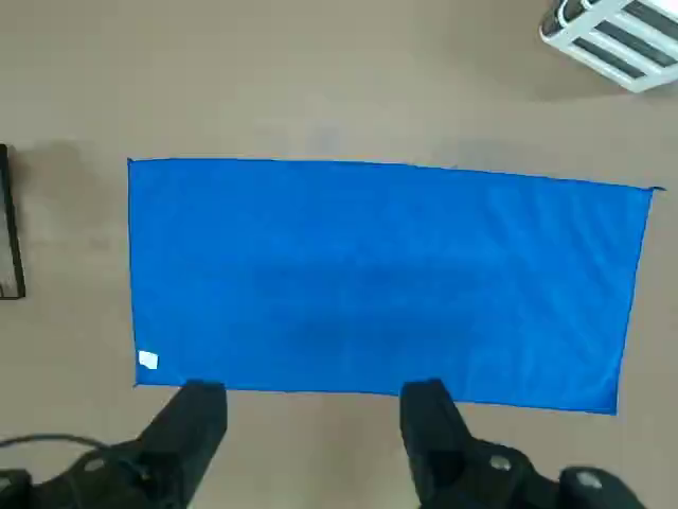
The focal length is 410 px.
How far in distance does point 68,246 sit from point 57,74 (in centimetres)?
24.2

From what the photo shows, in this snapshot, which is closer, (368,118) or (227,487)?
(368,118)

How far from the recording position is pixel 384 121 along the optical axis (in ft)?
1.857

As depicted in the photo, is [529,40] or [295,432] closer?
[529,40]

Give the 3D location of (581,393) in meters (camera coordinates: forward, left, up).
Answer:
(0.619, -0.364, -0.206)

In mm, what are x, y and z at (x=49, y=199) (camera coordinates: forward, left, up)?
(596, 430, 87)

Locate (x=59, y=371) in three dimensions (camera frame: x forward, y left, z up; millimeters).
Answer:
(638, 444, -177)

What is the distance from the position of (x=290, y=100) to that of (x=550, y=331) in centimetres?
50.2

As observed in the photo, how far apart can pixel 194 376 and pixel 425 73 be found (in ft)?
1.821

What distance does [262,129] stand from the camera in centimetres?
57.2

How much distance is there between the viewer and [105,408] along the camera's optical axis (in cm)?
64.6

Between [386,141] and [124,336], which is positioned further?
[124,336]

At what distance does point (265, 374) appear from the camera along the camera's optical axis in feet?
2.044

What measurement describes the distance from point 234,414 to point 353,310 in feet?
0.837

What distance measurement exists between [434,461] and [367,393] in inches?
22.00

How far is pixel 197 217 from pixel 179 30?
0.837 feet

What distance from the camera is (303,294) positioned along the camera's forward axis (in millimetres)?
601

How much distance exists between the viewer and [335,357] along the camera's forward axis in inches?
24.29

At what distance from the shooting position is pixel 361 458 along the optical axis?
2.138ft

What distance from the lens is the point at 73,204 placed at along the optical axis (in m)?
0.596

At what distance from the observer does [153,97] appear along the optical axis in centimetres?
56.9
